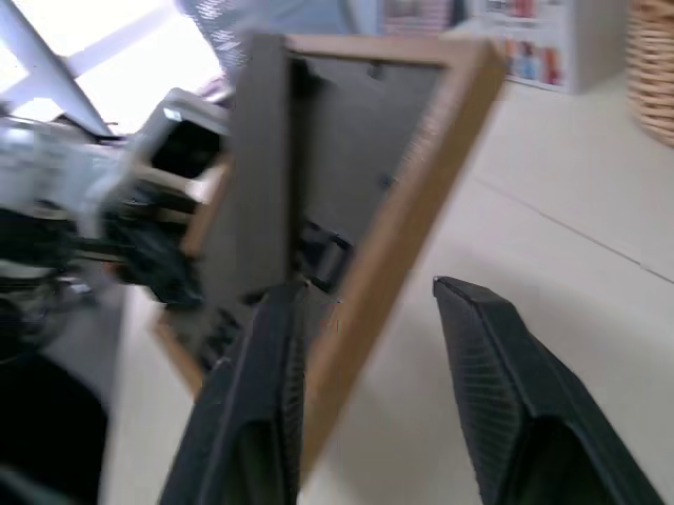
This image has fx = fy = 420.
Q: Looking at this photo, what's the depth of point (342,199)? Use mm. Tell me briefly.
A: Maybe 148 millimeters.
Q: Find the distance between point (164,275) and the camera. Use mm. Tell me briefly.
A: It's roughly 218 millimeters from the lens.
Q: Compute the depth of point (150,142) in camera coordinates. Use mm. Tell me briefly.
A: 238 millimeters, roughly.
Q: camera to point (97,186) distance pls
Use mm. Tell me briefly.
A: Maybe 251 millimeters.
